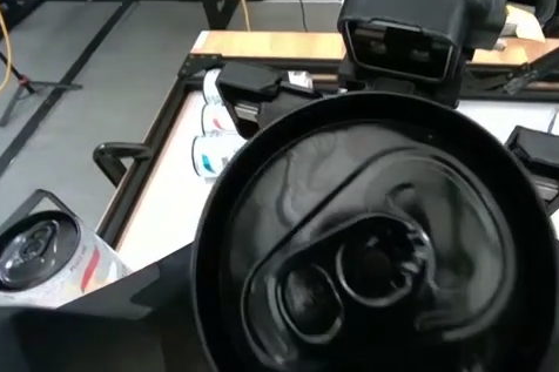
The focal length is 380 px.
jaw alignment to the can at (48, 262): left by 181 millimeters / down by 77 millimeters
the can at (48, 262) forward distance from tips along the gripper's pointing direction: 95 millimeters
